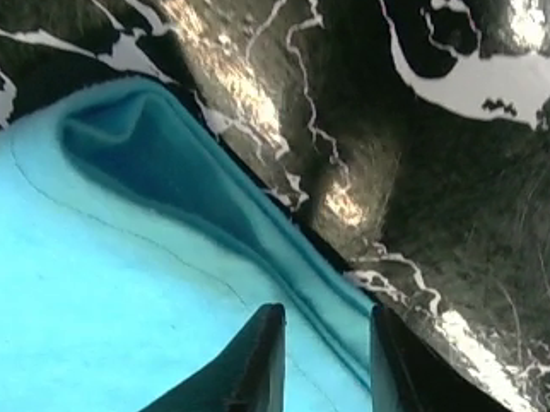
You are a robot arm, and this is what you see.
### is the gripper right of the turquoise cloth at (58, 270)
Yes.

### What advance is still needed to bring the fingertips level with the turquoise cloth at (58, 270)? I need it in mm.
The turquoise cloth at (58, 270) lies ahead of the gripper tips, along the gripper axis, by 11 millimeters.

